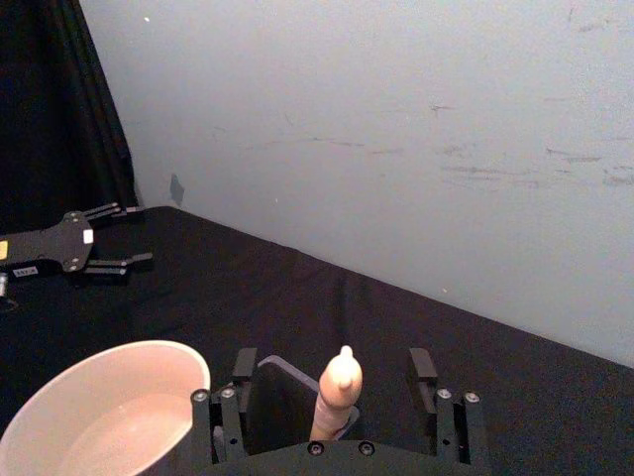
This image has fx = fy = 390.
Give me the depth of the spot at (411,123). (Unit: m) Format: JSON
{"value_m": 0.411}
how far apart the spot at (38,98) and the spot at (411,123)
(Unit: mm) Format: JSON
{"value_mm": 854}
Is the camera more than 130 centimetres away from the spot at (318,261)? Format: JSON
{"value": false}
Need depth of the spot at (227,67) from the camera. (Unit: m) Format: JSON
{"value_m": 0.582}
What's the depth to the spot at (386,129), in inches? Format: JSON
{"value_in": 17.1}
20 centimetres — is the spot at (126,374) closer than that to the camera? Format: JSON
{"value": false}
